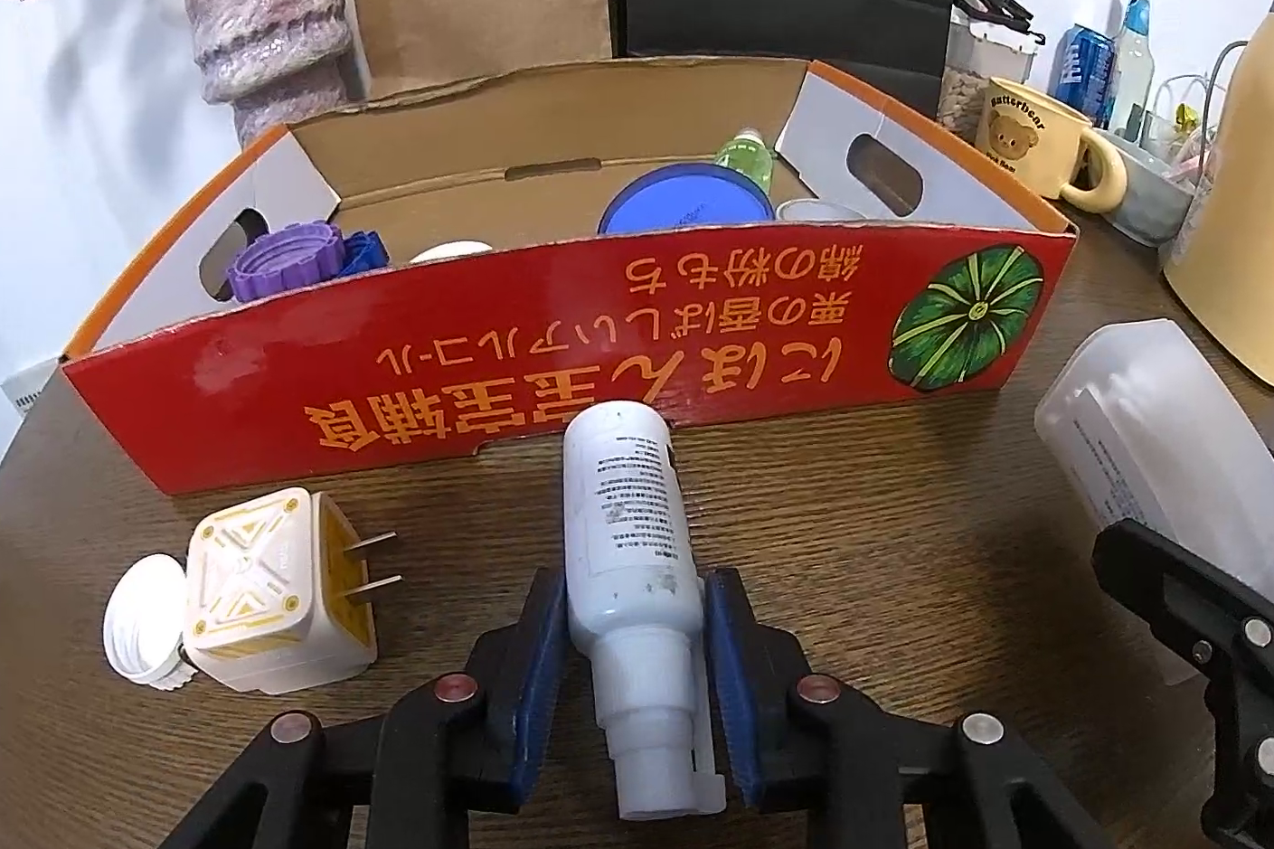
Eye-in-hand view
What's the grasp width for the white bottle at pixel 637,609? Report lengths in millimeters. 26
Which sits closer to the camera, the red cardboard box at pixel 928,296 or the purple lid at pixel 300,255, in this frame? red cardboard box
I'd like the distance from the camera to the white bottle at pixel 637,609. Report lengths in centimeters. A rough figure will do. 10
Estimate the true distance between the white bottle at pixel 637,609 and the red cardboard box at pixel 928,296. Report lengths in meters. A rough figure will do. 0.11
